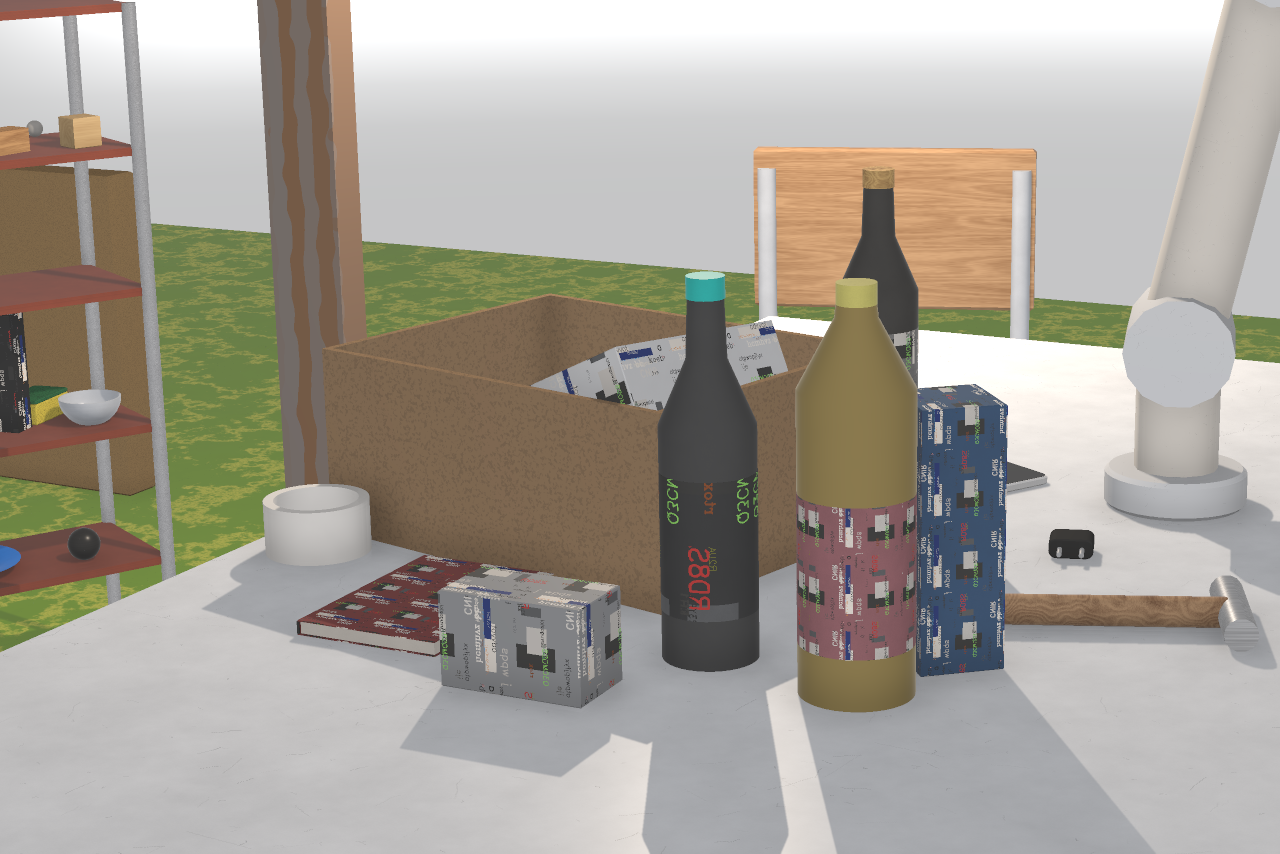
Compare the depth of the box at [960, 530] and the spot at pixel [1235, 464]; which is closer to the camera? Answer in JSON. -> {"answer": "box at [960, 530]"}
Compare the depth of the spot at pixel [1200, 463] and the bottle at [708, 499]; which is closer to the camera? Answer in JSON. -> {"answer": "bottle at [708, 499]"}
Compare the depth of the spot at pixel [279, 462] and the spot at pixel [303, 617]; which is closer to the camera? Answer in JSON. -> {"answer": "spot at pixel [303, 617]"}
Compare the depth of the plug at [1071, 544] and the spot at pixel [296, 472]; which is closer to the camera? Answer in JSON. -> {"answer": "plug at [1071, 544]"}
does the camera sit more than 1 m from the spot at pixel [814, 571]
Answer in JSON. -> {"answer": true}
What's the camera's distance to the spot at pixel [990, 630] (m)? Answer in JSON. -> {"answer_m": 1.93}
